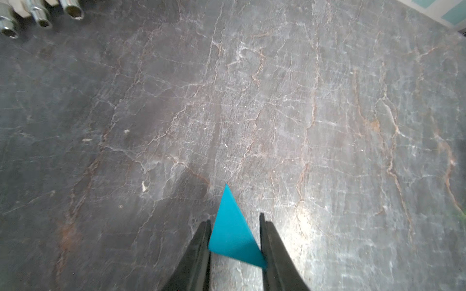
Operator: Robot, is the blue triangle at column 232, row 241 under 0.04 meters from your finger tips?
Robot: Yes.
